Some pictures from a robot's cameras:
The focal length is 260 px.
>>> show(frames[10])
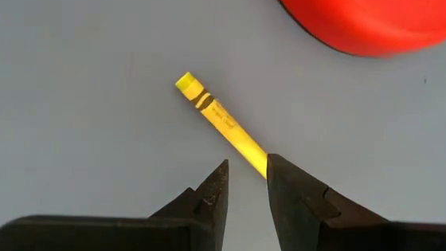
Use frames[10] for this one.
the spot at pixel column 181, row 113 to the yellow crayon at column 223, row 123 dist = 0.019 m.
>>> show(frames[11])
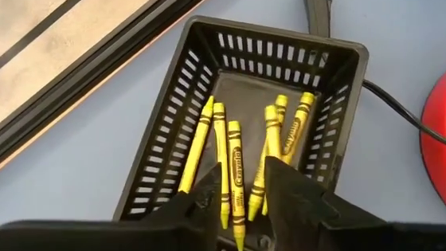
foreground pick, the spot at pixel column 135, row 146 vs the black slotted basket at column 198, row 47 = The black slotted basket at column 198, row 47.
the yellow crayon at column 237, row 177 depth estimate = 0.181 m.
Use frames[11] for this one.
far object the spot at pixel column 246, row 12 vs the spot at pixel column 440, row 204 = The spot at pixel column 246, row 12.
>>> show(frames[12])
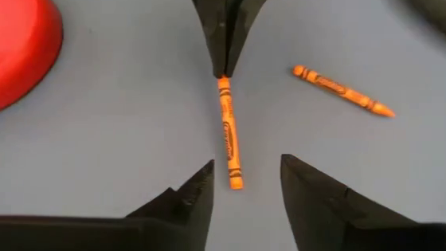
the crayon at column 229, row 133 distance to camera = 0.185 m.
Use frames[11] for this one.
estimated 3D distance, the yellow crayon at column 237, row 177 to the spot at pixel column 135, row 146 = 0.095 m.
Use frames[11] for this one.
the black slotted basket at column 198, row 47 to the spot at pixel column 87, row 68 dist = 0.115 m.
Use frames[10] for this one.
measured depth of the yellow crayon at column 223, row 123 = 0.117 m.
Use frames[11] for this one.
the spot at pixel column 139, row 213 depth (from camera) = 0.168 m.
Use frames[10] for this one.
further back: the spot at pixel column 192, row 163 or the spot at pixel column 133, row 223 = The spot at pixel column 192, row 163.
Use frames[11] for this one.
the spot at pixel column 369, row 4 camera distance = 0.197 m.
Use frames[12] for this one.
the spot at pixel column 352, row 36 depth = 0.253 m.
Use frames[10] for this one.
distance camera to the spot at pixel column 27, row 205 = 0.103 m.
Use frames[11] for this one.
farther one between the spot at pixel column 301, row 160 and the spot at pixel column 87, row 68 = The spot at pixel column 87, row 68.
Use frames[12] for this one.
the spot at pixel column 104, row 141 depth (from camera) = 0.191 m.
